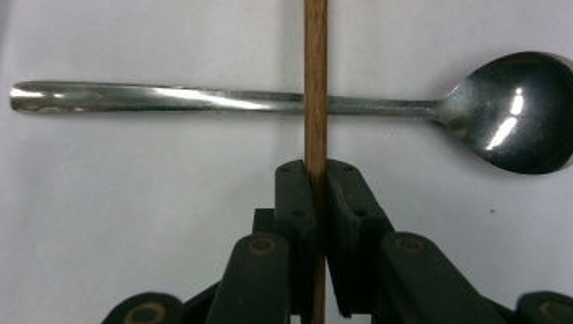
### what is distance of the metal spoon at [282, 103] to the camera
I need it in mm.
110mm.

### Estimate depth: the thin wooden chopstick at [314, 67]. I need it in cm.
9.9cm.

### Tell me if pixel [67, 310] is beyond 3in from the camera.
Yes.

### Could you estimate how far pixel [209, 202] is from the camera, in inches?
4.4in.

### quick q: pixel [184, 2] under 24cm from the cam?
Yes.

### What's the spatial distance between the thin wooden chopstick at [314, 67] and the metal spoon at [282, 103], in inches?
0.6in.

